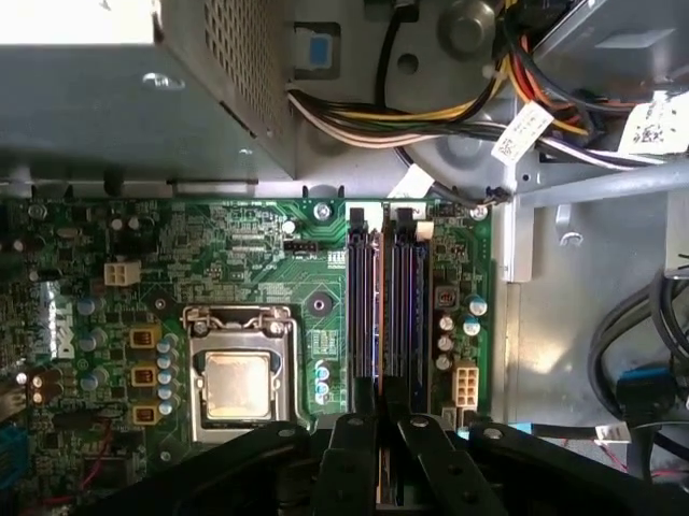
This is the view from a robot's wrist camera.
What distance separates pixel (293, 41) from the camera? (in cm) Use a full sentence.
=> The estimated depth of pixel (293, 41) from the camera is 19.7 centimeters.
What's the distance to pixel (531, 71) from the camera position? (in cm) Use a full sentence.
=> The camera is separated from pixel (531, 71) by 12.6 centimeters.
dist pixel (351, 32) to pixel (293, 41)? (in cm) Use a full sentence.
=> A string stretched from pixel (351, 32) to pixel (293, 41) would measure 2.8 centimeters.
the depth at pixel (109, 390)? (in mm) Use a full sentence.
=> The distance between the lens and pixel (109, 390) is 202 millimeters.
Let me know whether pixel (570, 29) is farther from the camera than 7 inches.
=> No
